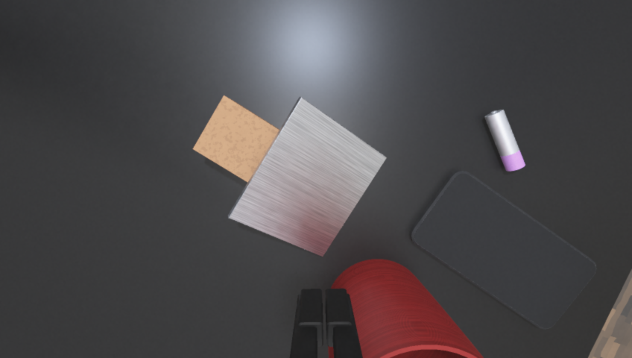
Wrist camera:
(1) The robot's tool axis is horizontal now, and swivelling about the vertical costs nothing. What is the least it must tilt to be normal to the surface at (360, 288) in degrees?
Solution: 1 degree
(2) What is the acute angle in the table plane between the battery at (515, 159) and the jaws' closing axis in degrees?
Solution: 65 degrees
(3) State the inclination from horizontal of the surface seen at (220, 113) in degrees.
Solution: 0 degrees
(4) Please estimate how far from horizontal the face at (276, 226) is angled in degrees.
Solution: 24 degrees
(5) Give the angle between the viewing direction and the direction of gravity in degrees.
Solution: 7 degrees
